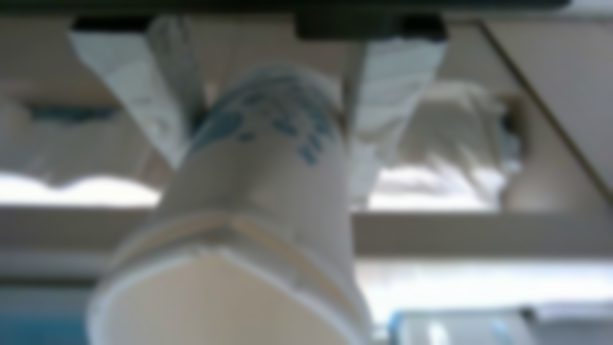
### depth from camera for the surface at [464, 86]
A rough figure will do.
Seen from the camera, the surface at [464, 86] lies at a depth of 84 cm.

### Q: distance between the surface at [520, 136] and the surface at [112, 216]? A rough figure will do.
A straight line from the surface at [520, 136] to the surface at [112, 216] would be 100 cm long.

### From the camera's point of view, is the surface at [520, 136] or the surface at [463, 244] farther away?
Measured from the camera, the farther of the surface at [463, 244] and the surface at [520, 136] is the surface at [520, 136].

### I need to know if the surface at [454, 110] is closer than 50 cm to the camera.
no

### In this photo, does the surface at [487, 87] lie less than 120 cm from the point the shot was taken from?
yes

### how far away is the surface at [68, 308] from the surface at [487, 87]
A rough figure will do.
Between the surface at [487, 87] and the surface at [68, 308], the distance is 110 cm.

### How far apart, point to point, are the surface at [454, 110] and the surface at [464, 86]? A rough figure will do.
Going straight from the surface at [454, 110] to the surface at [464, 86] covers 7 cm.

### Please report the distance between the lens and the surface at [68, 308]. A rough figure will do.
From where the picture was taken, the surface at [68, 308] is about 58 cm away.

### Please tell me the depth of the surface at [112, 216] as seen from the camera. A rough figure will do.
Along the camera's viewing axis, the surface at [112, 216] is 57 cm out.

